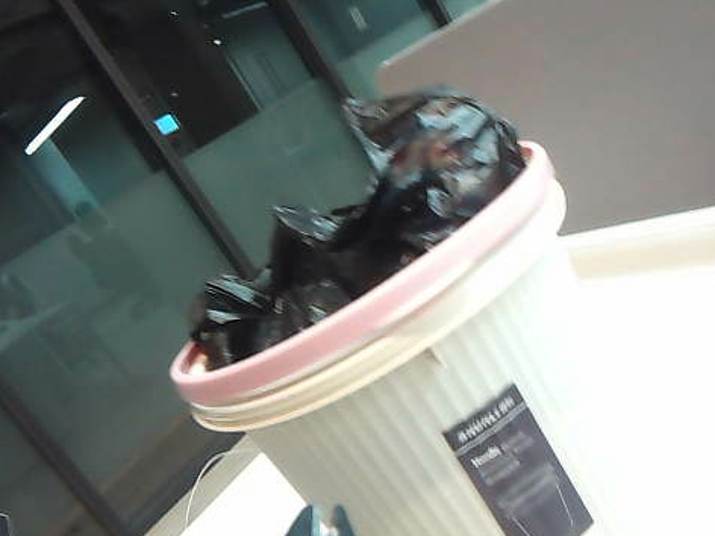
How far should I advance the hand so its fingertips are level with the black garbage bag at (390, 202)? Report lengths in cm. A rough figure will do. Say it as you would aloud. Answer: Twenty-four centimetres
